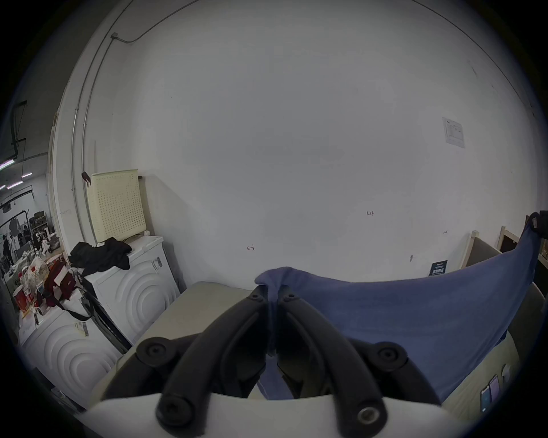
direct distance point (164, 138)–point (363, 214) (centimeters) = 128.0
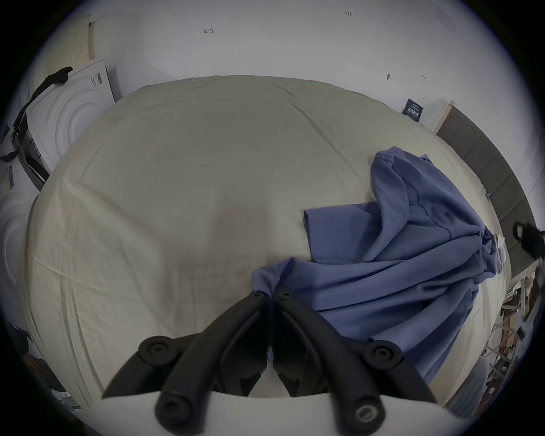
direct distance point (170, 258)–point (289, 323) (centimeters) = 10.3
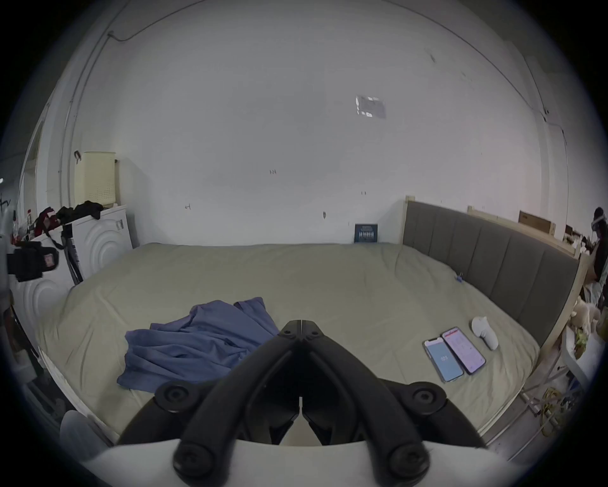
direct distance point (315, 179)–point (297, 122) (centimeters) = 40.0
